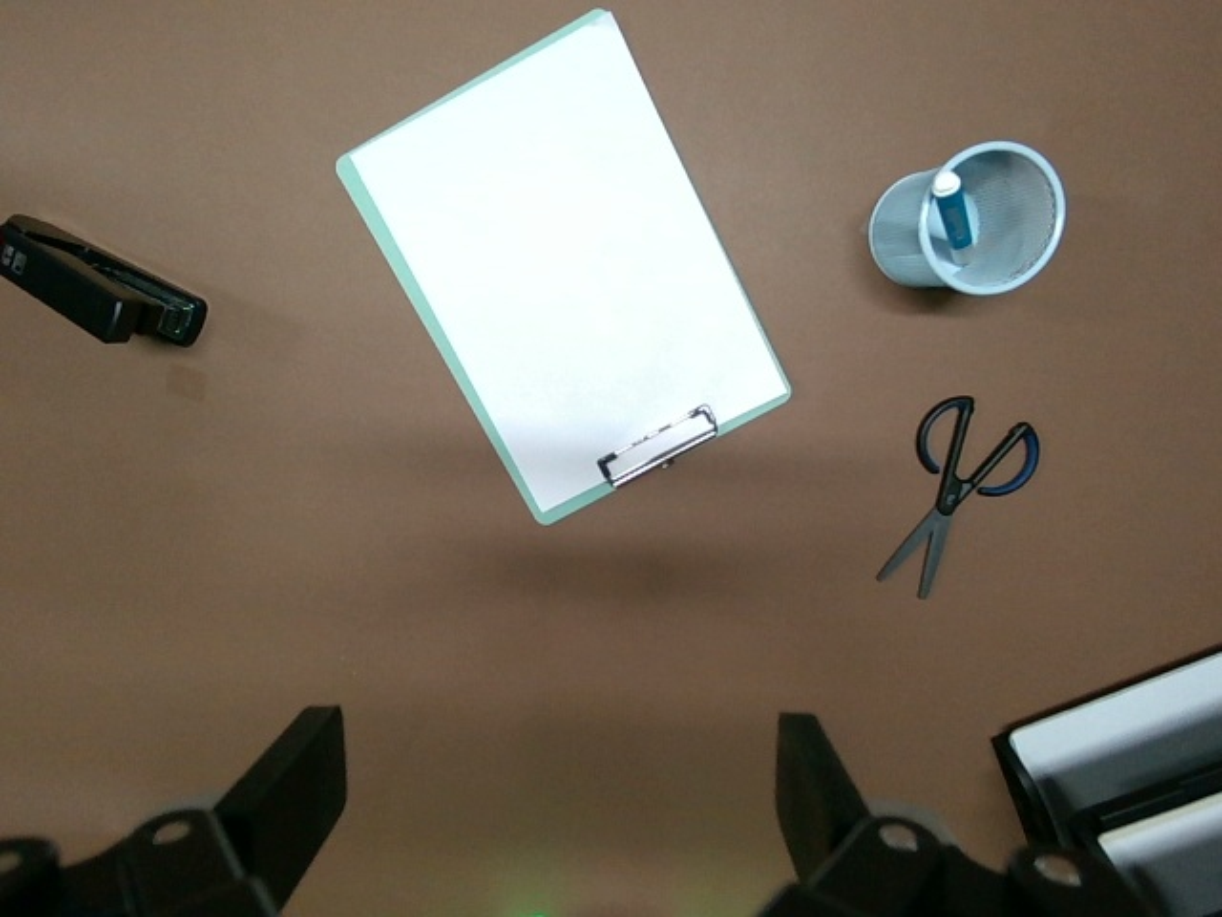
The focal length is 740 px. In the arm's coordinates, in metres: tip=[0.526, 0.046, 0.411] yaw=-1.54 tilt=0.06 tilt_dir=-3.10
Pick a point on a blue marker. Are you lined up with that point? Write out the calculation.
Blue marker: at (951, 209)
Going straight down, the gripper lands at: (595, 445)
Offset right in the image ≈ 0.224 m
Offset up in the image ≈ 0.159 m
Image right, in the arm's axes = (cos(yaw), sin(yaw)) = (cos(-1.54), sin(-1.54)) = (0.031, -1.000)
Image up, in the arm's axes = (-sin(yaw), cos(yaw)) = (1.000, 0.031)
Move = offset right * image right + offset up * image up = 0.224 * (0.031, -1.000) + 0.159 * (1.000, 0.031) = (0.166, -0.219) m
Target = tip + move = (0.526, 0.046) + (0.166, -0.219) = (0.692, -0.173) m
Length of the move = sqrt(0.166^2 + (-0.219)^2) = 0.275 m
Lined up (within 0.02 m)? 0.275 >= 0.02, so no
